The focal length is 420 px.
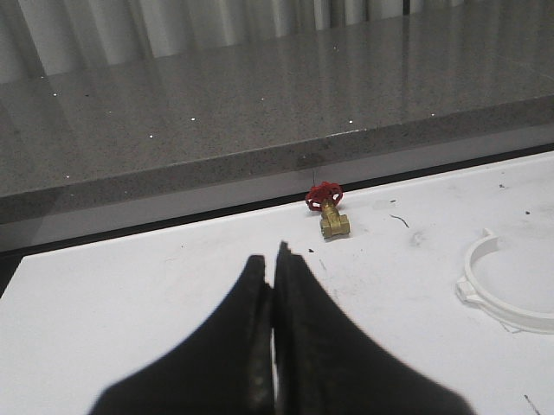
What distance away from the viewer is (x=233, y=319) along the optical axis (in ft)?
0.28

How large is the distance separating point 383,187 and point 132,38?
0.81m

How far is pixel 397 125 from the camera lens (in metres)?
0.58

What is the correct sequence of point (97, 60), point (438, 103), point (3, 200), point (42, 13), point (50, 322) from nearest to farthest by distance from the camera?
point (50, 322)
point (3, 200)
point (438, 103)
point (42, 13)
point (97, 60)

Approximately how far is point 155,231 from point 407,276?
346 mm

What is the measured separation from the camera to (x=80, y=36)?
1.08m

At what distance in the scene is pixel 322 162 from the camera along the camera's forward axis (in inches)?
23.38

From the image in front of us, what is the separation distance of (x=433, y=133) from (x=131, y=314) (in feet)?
1.48

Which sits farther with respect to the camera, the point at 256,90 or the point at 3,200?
the point at 256,90

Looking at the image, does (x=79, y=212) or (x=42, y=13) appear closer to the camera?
(x=79, y=212)

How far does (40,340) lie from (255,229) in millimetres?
274

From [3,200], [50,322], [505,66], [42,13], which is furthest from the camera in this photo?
[42,13]

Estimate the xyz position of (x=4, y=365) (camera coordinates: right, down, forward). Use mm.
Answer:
(-278, 181, 435)

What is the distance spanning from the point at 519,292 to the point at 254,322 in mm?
426

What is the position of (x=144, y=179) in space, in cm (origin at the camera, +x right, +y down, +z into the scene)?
(-17.8, -1.2, 56.6)

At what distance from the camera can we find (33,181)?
0.57 metres

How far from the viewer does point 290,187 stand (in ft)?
2.00

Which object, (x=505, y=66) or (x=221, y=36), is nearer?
(x=505, y=66)

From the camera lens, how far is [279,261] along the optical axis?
0.14m

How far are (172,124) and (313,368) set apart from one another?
0.65m

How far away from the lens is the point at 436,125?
585mm

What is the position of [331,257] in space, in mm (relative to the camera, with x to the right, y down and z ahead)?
(65, 82, 507)

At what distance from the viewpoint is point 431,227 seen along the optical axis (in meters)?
0.53
